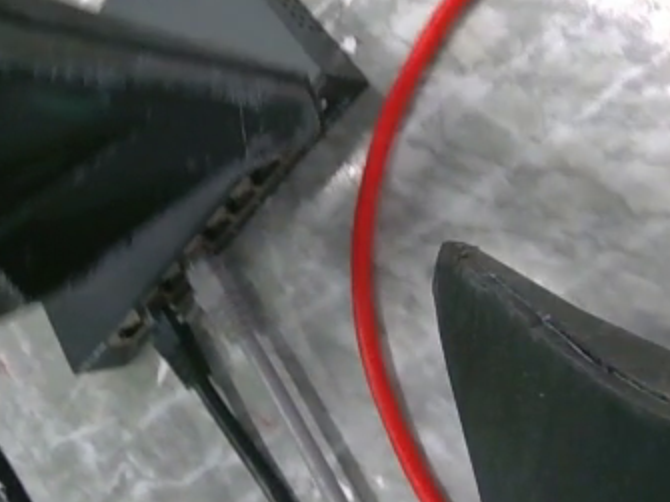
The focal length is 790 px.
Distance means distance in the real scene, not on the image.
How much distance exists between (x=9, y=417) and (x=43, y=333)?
5.2 cm

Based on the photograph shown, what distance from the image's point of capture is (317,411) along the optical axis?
26.5 centimetres

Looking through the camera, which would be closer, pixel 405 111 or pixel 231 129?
pixel 231 129

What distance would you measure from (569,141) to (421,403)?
0.087 meters

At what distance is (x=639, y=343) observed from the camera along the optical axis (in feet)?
0.334

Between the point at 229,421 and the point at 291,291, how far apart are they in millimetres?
51

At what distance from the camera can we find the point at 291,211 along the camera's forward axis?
26.9cm

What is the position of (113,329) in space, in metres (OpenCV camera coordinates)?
(-0.082, 0.029, 0.289)

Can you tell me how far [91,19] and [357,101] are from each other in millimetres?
107

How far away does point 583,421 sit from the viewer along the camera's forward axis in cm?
9.1

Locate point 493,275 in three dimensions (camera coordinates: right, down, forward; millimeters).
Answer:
(24, 3, 126)

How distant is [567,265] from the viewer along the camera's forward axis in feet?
0.709

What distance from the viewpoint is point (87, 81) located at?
0.499ft

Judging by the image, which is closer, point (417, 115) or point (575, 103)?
point (575, 103)

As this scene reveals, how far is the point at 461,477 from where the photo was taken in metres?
0.236

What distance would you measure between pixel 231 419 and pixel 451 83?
136 mm

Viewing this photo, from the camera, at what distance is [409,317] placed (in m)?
0.244

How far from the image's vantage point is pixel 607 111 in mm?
208

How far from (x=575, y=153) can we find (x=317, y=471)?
127 mm

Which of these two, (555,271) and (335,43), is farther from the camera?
(335,43)

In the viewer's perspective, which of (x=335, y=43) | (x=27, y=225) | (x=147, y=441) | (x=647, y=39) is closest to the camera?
(x=27, y=225)

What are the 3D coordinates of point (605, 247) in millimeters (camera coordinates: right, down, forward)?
(68, -2, 210)

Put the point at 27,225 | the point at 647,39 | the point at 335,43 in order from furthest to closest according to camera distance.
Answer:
1. the point at 335,43
2. the point at 647,39
3. the point at 27,225
